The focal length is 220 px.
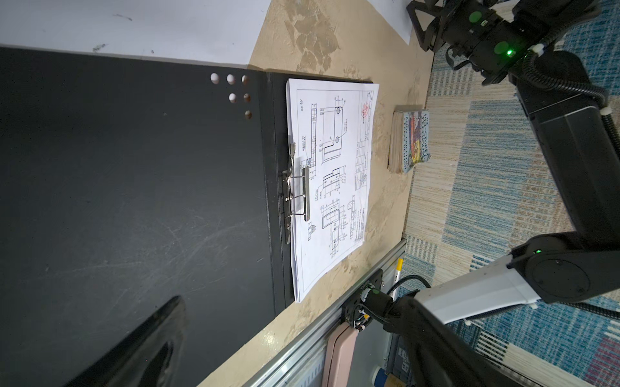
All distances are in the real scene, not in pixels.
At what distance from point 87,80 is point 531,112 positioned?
49.6 centimetres

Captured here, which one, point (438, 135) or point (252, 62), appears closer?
point (252, 62)

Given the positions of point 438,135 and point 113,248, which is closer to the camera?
point 113,248

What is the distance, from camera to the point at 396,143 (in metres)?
0.499

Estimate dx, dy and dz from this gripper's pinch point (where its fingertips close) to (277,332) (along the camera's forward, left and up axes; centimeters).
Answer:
(23.1, 3.5, -15.1)

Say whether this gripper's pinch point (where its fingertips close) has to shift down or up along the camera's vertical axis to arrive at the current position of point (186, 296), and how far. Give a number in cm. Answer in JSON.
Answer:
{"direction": "down", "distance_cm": 4.7}

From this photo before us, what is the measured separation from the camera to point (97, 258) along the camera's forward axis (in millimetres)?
156

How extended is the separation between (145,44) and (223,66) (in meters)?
0.058

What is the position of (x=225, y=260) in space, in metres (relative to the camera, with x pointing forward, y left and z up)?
(0.232, 0.081, -0.072)

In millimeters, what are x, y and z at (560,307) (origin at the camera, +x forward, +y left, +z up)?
(551, -657, -283)

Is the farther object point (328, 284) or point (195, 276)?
point (328, 284)

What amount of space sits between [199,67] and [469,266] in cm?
82.2

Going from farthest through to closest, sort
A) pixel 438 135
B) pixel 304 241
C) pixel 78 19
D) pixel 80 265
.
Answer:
pixel 438 135 > pixel 304 241 > pixel 80 265 > pixel 78 19

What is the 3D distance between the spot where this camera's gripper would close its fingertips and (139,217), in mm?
149

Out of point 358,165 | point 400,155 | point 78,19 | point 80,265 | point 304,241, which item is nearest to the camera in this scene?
point 78,19

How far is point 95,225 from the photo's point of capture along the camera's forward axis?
15.2 centimetres

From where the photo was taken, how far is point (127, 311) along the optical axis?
0.577ft

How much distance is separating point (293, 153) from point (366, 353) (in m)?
0.643

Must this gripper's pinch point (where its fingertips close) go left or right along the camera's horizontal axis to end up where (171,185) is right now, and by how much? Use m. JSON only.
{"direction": "left", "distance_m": 0.107}

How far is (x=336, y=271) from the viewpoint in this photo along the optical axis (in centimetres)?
42.2

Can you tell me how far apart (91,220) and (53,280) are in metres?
0.041

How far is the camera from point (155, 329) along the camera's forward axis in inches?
2.95

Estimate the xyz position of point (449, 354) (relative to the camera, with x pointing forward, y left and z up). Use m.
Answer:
(0.067, -0.046, -0.048)

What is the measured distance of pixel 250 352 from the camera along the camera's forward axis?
29.2 cm

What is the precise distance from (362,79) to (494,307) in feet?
1.341

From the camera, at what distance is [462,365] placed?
6.2 centimetres

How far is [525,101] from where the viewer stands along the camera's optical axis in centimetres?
31.2
